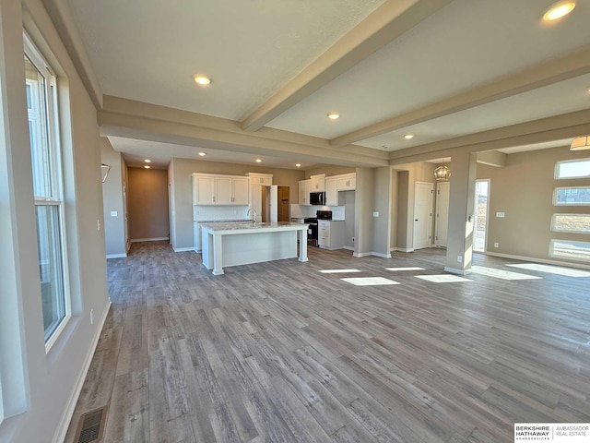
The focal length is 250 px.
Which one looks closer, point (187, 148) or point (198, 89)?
point (198, 89)

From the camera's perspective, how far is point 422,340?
8.39 ft

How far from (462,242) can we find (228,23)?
533 cm

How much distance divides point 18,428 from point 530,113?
19.0ft

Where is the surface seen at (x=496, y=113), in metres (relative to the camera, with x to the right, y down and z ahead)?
(2.96, -1.58, 3.61)

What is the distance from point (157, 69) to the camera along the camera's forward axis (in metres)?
2.46

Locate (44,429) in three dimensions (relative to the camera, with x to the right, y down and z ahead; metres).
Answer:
(-1.27, 1.06, 1.25)

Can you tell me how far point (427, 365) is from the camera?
2150 millimetres

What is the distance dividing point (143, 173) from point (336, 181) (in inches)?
274

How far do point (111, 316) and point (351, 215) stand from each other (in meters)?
6.46

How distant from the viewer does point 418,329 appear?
2.77 meters

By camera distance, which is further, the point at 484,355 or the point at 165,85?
the point at 165,85

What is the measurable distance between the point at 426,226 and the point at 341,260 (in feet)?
11.5

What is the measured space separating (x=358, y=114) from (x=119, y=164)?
20.0 feet

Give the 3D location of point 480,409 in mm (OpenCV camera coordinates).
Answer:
(1281, 1294, 1692)

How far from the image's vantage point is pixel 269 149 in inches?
176

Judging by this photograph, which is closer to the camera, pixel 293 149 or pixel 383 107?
pixel 383 107

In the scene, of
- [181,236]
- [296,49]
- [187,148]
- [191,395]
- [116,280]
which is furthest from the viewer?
[181,236]

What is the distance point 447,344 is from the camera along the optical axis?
2.48m

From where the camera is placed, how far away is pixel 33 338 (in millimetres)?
1168

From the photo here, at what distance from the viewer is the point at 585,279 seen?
4.69 meters

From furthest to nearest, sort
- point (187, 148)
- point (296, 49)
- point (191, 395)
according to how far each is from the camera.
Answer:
point (187, 148)
point (296, 49)
point (191, 395)

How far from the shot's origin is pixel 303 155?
500 cm
